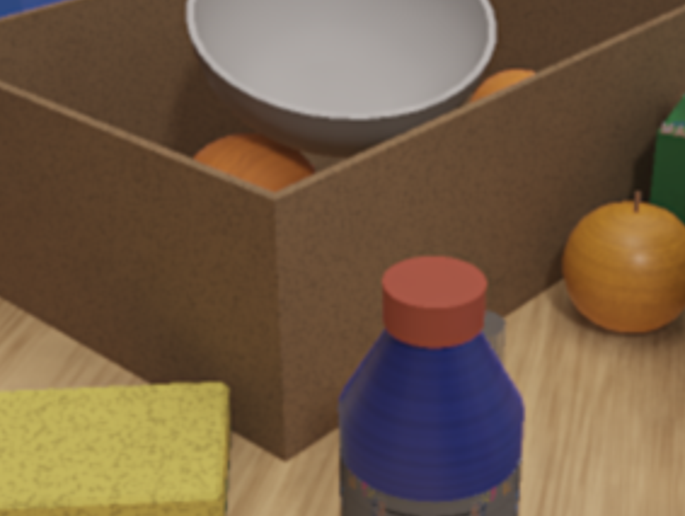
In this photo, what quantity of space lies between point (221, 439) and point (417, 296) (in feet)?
0.535

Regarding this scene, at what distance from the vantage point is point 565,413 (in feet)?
1.804

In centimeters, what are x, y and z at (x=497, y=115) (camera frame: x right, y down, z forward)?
(6.9, -6.3, 55.8)

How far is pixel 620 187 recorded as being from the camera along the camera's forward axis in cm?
66.9

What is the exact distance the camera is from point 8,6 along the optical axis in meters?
1.639

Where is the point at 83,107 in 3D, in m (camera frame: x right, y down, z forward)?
(-0.145, -0.084, 0.711)

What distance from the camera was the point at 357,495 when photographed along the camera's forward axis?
1.255 feet

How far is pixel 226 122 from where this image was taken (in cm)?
79.8

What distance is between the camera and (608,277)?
1.888 ft

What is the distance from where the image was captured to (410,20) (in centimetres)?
67.7

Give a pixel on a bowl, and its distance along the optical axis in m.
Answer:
[340,37], 0.686 m

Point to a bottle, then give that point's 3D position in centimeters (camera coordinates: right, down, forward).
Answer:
[429, 495], at (2.5, 6.9, 36.8)

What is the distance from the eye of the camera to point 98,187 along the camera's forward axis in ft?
1.787
